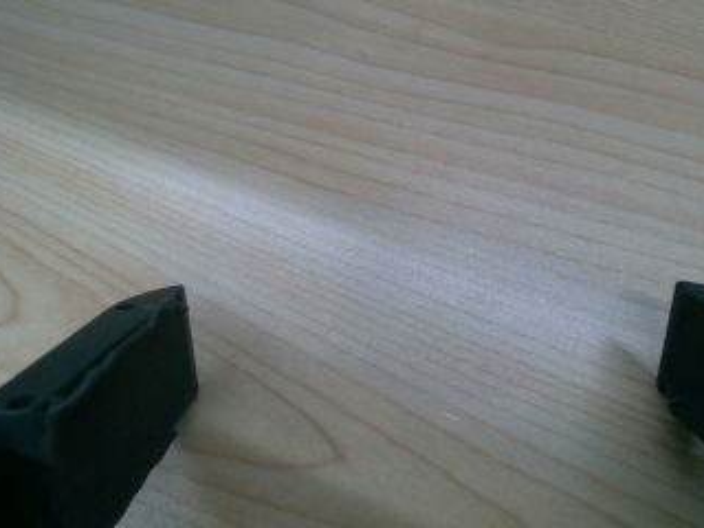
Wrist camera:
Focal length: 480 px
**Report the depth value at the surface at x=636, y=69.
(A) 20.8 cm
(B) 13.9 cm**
B

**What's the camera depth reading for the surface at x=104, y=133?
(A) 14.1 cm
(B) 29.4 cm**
A

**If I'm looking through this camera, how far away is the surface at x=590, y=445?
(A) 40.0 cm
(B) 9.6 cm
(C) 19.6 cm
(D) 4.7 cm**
B

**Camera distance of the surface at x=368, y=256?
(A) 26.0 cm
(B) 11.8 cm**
B

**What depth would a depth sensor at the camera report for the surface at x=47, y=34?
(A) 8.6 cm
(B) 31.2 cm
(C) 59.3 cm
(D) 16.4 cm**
D

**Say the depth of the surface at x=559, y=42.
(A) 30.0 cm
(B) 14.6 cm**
B

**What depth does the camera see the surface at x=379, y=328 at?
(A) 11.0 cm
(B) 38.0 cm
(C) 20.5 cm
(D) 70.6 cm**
A

